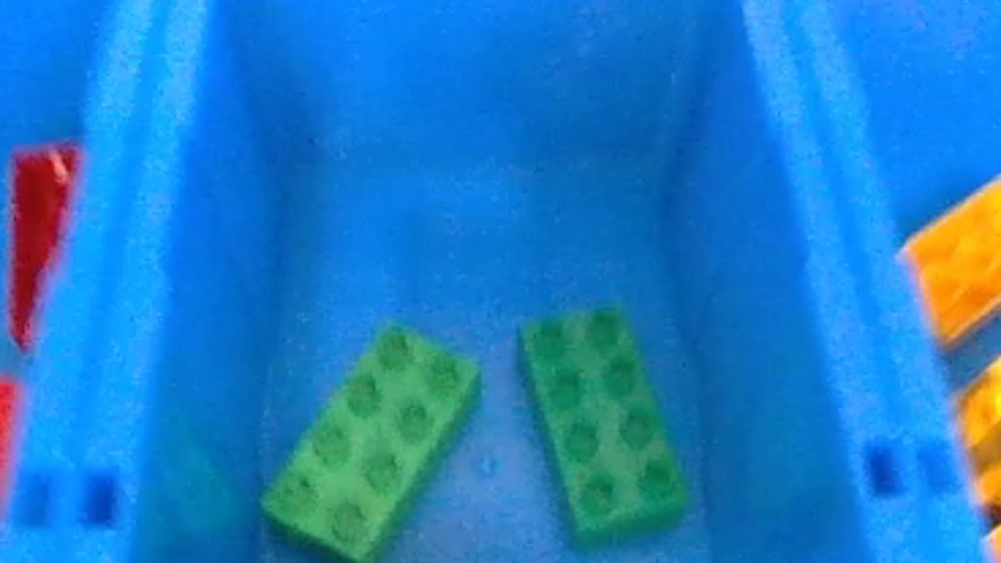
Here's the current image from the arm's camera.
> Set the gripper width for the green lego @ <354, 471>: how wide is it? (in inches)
Approximately 1.3in.
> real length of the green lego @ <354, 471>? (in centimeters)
Approximately 6.4cm.
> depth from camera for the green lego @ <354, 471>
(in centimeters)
Approximately 28.2cm.
